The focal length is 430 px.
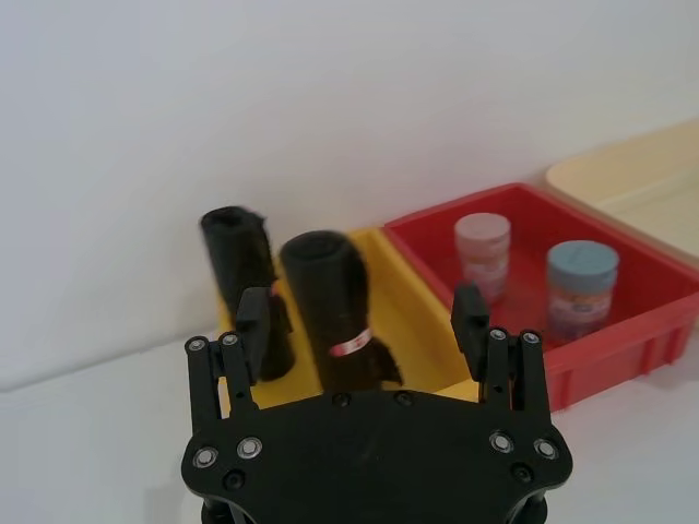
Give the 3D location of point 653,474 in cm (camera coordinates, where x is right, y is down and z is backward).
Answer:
(20.5, 14.2, -28.7)

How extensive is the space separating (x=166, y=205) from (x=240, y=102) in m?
0.113

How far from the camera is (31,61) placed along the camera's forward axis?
1.005 ft

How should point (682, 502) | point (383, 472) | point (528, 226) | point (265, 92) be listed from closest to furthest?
1. point (383, 472)
2. point (682, 502)
3. point (265, 92)
4. point (528, 226)

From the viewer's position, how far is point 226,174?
0.390m

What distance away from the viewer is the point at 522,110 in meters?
0.482

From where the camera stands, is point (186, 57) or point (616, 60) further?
point (616, 60)

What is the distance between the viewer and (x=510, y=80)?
0.461 meters

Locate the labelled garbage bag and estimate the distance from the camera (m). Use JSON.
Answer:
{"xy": [333, 311], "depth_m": 0.278}

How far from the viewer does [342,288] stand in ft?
0.893

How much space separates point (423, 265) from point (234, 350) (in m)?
0.280

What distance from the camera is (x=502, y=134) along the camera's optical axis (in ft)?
1.596

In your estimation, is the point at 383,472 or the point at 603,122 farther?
the point at 603,122

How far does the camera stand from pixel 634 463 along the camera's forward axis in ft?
0.963

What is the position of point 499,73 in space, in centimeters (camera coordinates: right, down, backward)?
(16.0, -20.1, -45.3)

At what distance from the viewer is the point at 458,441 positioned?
0.112 meters

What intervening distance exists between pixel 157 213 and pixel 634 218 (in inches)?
22.12

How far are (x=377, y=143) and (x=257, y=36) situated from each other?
148 millimetres
